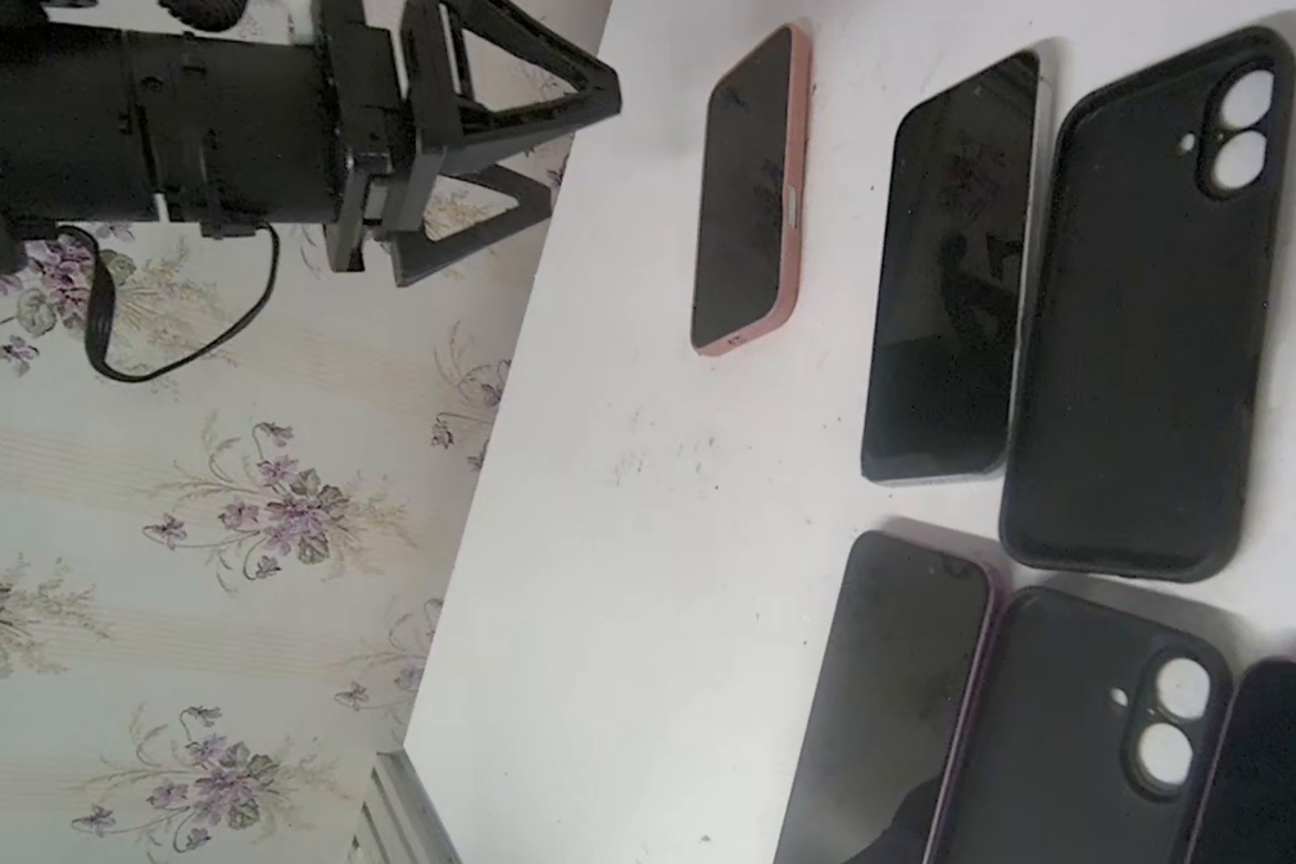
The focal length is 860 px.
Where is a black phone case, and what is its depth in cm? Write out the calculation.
Position in the image: (1127, 483)
Endpoints: (1114, 573), (1179, 57)
Span in the image = √((1179 - 1114)² + (573 - 57)²) = 520 px
True span ≈ 15.4 cm
Distance from the camera = focal length · true span / span in the image = 860 · 15.4 / 520 = 25.5 cm
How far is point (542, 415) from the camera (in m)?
0.60
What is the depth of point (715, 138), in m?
0.47
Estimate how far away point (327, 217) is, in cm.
32.0
